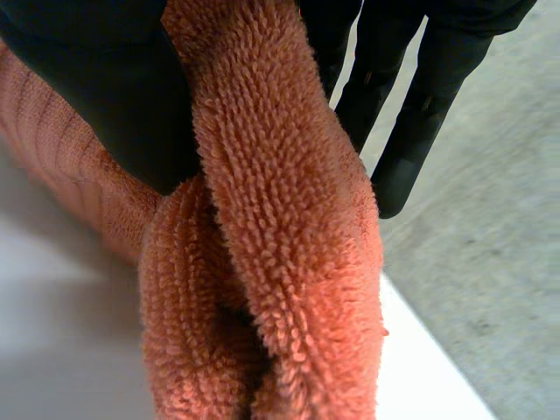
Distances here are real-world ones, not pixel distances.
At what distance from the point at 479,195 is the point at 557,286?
0.562 ft

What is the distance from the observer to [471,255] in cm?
56.5

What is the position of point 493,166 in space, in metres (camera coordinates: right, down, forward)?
(0.364, -0.068, 0.573)

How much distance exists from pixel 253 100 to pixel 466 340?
613mm

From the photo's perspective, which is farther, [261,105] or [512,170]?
[512,170]

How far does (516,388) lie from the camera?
49.5 centimetres

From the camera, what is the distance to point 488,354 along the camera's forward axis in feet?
1.718

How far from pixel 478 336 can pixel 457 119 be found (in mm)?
372

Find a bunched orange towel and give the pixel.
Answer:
(280, 263)

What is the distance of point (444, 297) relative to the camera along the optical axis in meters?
0.574

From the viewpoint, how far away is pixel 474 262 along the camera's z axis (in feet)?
1.837

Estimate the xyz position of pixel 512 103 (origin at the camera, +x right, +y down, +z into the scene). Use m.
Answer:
(0.396, -0.174, 0.574)

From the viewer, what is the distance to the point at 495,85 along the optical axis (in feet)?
1.947

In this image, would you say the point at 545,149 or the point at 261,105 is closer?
the point at 261,105

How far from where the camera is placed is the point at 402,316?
44.7 cm

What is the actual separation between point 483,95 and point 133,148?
684mm

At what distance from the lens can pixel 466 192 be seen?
58.8cm
